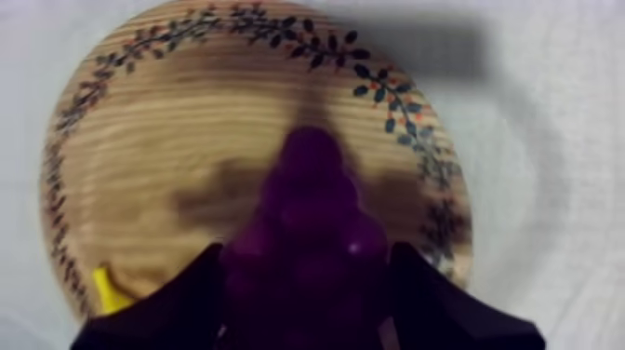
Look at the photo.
what depth is the surface at 529,64 at
Measure in centimeters.

17.3 cm

Guess how far the surface at 63,19 is from the lens. Measure in centimeters.

19.9 cm

i need the depth for the surface at 104,280
Measure in centimeters.

21.7 cm

Camera-to-surface at 475,100 range? Measure in centimeters.

18.1 cm

Find the depth of the surface at 398,81. Measure in centimeters.

17.9 cm

